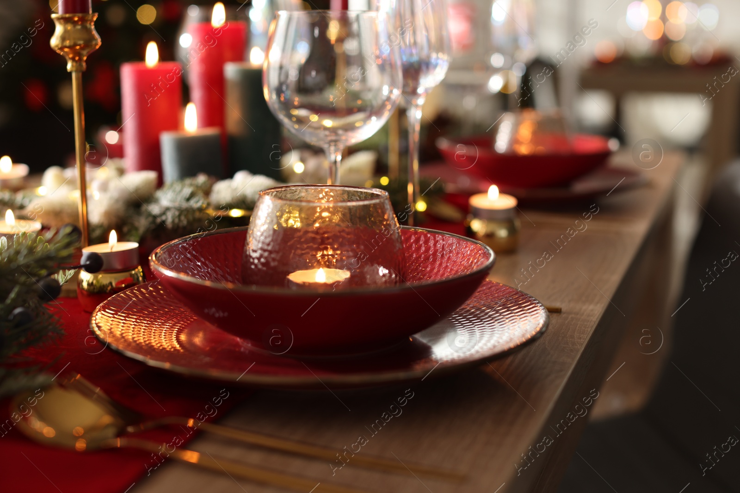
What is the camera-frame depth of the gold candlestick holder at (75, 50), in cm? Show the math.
Edge pixels: (83, 1), (83, 246)
Physical size parallel to the image plane ~ 19.8 cm
Size in pixels = 246 - 1 = 245 px
Focal length ~ 710 px
Distance from the camera = focal length * physical size / size in pixels = 710 * 19.8 / 245 = 57.4 cm
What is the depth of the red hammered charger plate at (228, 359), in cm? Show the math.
Edge pixels: (92, 330), (545, 330)
Physical size parallel to the image plane ~ 26.1 cm
Size in pixels = 545 - 92 = 453 px
Distance from the camera = focal length * physical size / size in pixels = 710 * 26.1 / 453 = 40.9 cm
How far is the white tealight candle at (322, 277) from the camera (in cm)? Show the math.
Edge pixels: (286, 278), (349, 278)
Physical size parallel to the image plane ~ 3.7 cm
Size in pixels = 349 - 286 = 63 px
Distance from the camera = focal length * physical size / size in pixels = 710 * 3.7 / 63 = 41.7 cm
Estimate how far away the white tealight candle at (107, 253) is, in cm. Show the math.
Edge pixels: (82, 251), (138, 251)
Physical size parallel to the image plane ~ 4.5 cm
Size in pixels = 138 - 82 = 56 px
Distance from the camera = focal length * physical size / size in pixels = 710 * 4.5 / 56 = 57.1 cm
